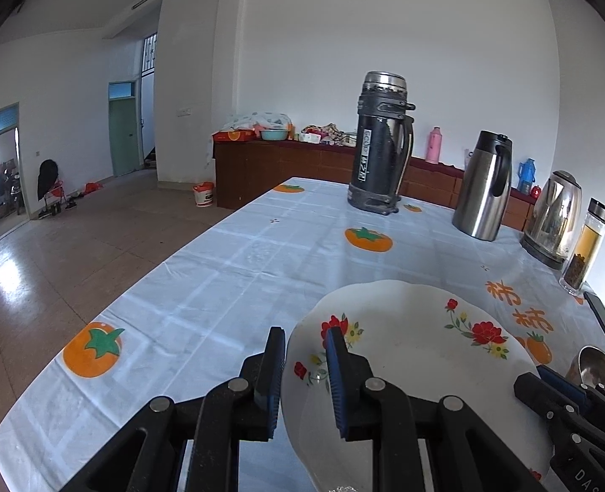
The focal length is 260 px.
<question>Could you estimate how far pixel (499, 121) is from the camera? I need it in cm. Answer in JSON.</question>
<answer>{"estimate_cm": 177.4}</answer>
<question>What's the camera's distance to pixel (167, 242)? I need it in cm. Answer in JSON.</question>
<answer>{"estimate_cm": 209.7}</answer>
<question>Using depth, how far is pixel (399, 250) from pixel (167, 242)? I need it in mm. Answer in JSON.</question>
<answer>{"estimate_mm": 2163}</answer>
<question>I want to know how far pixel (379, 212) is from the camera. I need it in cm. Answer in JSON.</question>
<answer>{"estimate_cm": 57.8}</answer>
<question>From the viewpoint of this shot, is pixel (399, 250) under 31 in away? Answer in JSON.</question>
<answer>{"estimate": true}</answer>
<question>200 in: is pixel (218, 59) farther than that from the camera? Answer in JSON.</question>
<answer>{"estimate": false}</answer>
